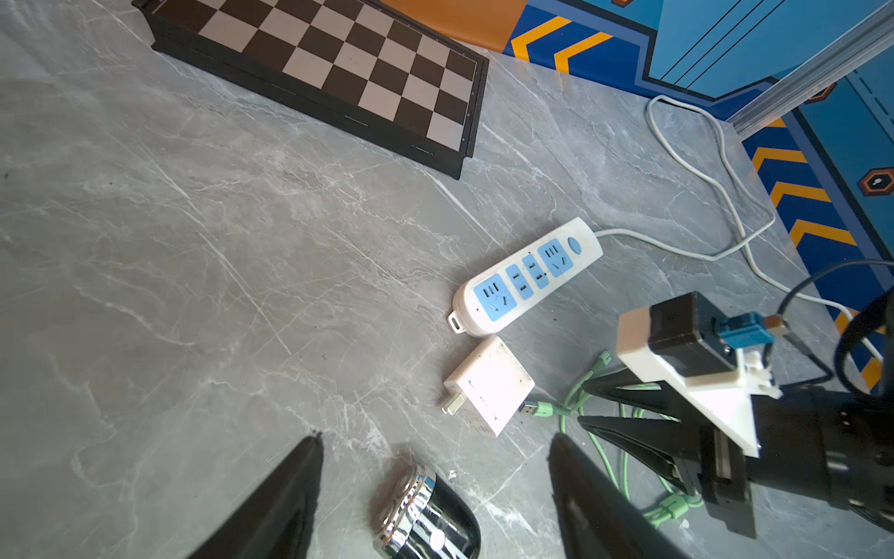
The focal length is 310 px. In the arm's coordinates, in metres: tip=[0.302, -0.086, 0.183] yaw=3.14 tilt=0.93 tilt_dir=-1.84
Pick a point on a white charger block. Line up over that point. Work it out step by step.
White charger block: at (489, 383)
Spot straight below the gripper: (364, 434)
Gap right in the image ~ 0.093 m
Gap up in the image ~ 0.034 m
Image right, in the arm's axes = (cos(yaw), sin(yaw)) = (cos(3.14), sin(3.14)) = (-1.000, 0.002)
Image up, in the arm's axes = (-sin(yaw), cos(yaw)) = (-0.002, -1.000)
Move = gap right * image right + gap up * image up = 0.093 * (-1.000, 0.002) + 0.034 * (-0.002, -1.000) = (-0.093, -0.034) m
Goal = tip + move = (0.302, -0.086) + (-0.093, -0.034) = (0.209, -0.120) m
Length of the move = sqrt((-0.093)**2 + (-0.034)**2) = 0.099 m
Lined up already (within 0.02 m)? 0.099 >= 0.02, so no
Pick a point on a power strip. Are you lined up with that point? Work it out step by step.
Power strip: at (489, 303)
Spot straight below the gripper: (364, 434)
Gap right in the image ~ 0.099 m
Gap up in the image ~ 0.099 m
Image right, in the arm's axes = (cos(yaw), sin(yaw)) = (cos(3.14), sin(3.14)) = (-1.000, 0.002)
Image up, in the arm's axes = (-sin(yaw), cos(yaw)) = (-0.002, -1.000)
Move = gap right * image right + gap up * image up = 0.099 * (-1.000, 0.002) + 0.099 * (-0.002, -1.000) = (-0.099, -0.099) m
Goal = tip + move = (0.302, -0.086) + (-0.099, -0.099) = (0.203, -0.185) m
Length of the move = sqrt((-0.099)**2 + (-0.099)**2) = 0.140 m
Lined up (within 0.02 m)? 0.140 >= 0.02, so no
